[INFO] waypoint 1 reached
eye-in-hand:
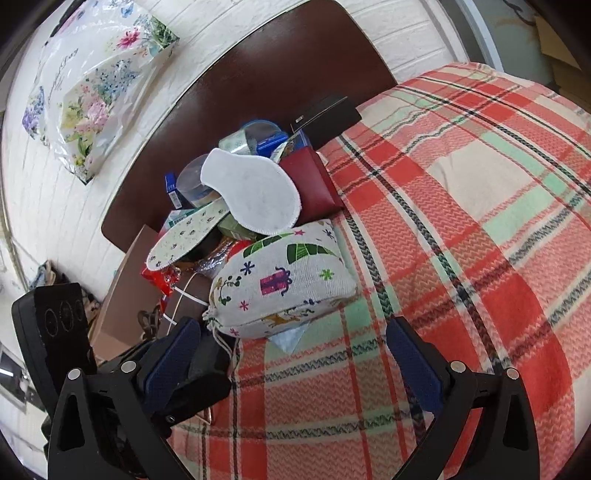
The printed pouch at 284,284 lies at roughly 15.1 centimetres from the camera.
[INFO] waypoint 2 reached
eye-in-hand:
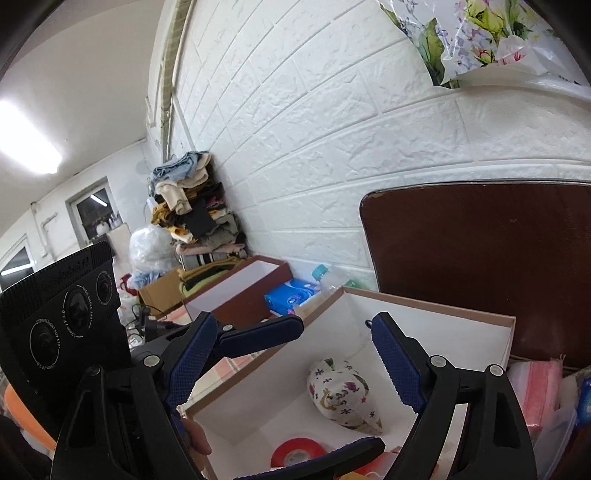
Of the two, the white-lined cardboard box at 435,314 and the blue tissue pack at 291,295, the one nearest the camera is the white-lined cardboard box.
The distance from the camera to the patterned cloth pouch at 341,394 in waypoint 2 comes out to 20.3 centimetres.
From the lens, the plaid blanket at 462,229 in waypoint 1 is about 13.0 centimetres away.
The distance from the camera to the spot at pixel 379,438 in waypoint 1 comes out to 8.8 centimetres.
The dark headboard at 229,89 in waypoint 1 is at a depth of 32.7 centimetres.
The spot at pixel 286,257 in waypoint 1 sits 16.1 centimetres from the camera.
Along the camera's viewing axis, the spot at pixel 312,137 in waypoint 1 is 31.1 centimetres out.
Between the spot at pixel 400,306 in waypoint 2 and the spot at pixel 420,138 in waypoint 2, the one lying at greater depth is the spot at pixel 400,306 in waypoint 2.
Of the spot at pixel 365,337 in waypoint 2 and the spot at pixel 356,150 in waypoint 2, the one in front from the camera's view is the spot at pixel 356,150 in waypoint 2.
